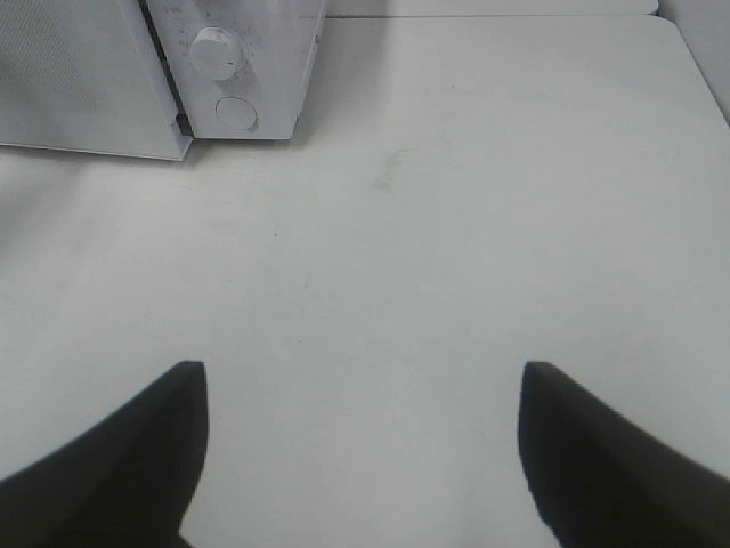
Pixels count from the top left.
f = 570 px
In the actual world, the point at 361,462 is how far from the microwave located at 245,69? 316 millimeters
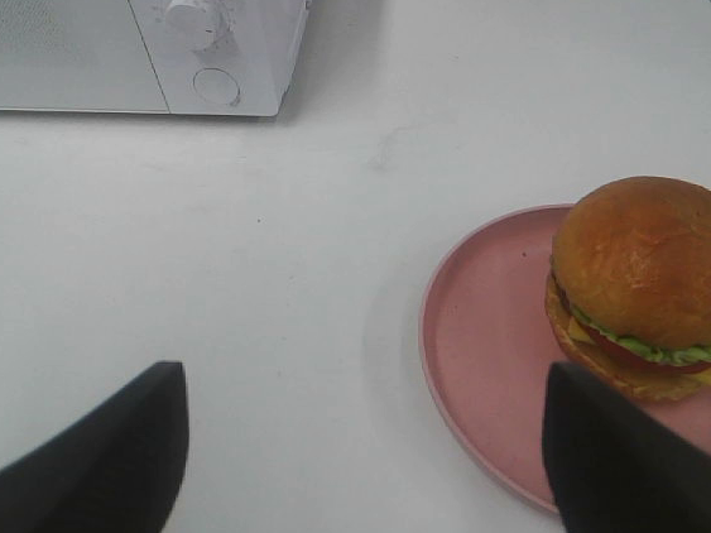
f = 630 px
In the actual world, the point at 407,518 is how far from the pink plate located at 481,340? 114 millimeters
